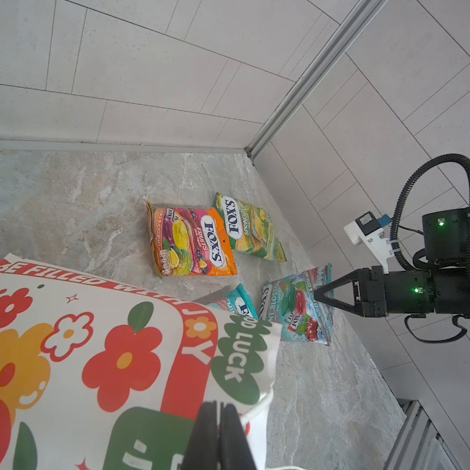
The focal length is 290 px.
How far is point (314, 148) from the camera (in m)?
0.762
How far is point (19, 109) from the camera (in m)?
0.438
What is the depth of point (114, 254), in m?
0.452
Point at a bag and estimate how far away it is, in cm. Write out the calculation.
Location: (291, 308)
Endpoints: (295, 340), (297, 273)
Size in the image = sqrt((297 - 295)**2 + (340 - 273)**2) = 67 px
Real size ~ 11.0 cm
Distance from the camera = focal length * real size / size in the image = 290 * 11.0 / 67 = 47.6 cm
